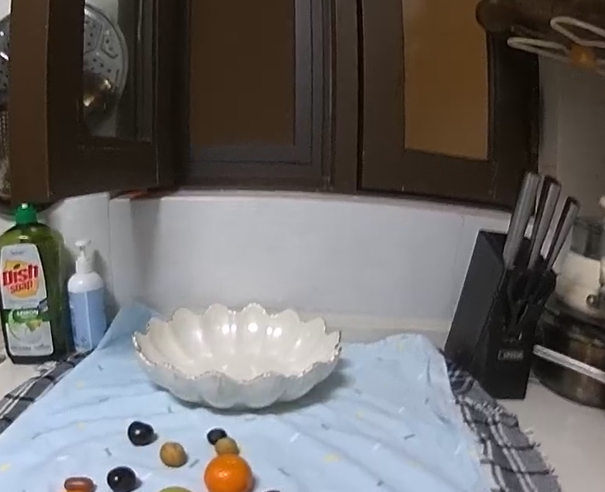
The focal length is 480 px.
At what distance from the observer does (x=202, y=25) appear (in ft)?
2.83

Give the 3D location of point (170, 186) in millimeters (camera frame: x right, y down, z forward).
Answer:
(-227, -112, 821)

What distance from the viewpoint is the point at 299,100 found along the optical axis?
89.9 centimetres

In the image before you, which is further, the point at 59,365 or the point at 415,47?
the point at 415,47

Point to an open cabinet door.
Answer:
[87,19]

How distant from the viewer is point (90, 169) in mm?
544

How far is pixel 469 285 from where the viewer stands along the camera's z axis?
713 mm

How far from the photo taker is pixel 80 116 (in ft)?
1.70

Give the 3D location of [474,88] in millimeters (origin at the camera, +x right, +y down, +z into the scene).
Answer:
(330, -315, 844)

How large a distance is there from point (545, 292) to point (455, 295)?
0.23 meters

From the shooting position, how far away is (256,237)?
77.9 centimetres

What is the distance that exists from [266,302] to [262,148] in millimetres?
307

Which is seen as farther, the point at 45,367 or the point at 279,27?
the point at 279,27

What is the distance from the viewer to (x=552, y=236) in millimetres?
588

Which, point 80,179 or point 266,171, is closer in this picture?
point 80,179

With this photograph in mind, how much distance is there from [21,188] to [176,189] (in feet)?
1.15

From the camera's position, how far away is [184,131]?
2.923ft

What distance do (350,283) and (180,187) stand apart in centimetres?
33.8
